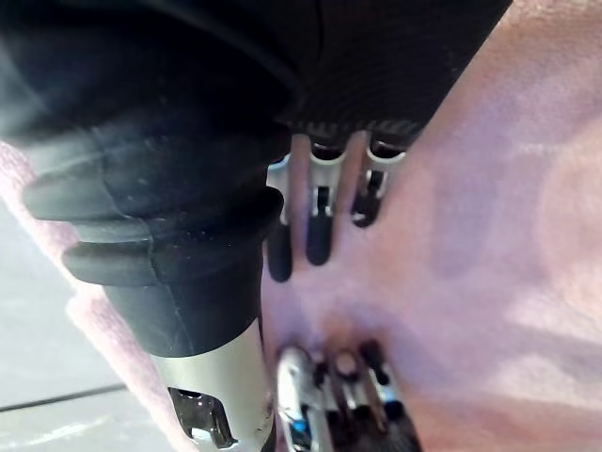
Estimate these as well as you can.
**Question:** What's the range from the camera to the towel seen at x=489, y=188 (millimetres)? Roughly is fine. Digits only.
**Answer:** 124

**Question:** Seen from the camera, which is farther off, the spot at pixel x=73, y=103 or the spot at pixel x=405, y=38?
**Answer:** spot at pixel x=405, y=38

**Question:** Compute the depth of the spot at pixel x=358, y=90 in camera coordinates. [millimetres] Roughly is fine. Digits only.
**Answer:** 70

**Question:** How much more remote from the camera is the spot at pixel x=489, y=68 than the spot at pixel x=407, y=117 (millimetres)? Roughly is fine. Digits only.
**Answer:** 24

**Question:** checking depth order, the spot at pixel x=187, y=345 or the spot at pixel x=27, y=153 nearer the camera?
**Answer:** spot at pixel x=27, y=153

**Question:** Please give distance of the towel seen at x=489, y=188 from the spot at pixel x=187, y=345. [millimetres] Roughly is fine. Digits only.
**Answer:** 132

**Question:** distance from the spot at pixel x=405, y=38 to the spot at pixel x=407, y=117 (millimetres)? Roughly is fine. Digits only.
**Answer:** 26

